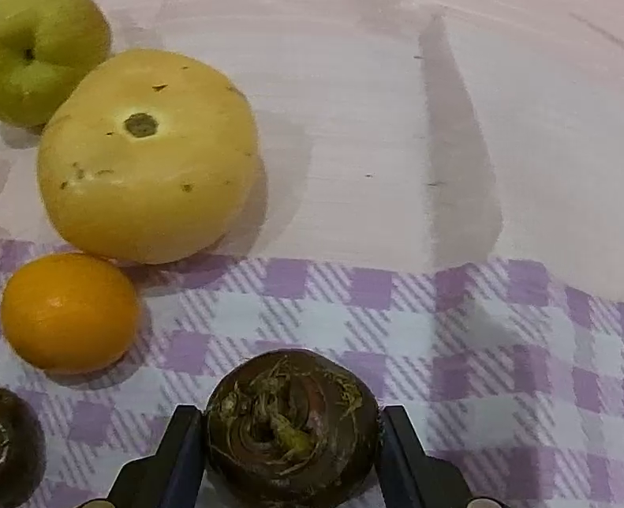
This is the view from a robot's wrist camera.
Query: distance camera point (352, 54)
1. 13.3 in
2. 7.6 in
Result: 2. 7.6 in
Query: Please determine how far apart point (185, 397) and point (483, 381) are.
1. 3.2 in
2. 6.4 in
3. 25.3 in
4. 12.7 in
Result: 1. 3.2 in
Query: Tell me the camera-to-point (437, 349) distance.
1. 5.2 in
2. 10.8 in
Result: 1. 5.2 in
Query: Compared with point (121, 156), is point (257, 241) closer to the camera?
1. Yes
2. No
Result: 2. No
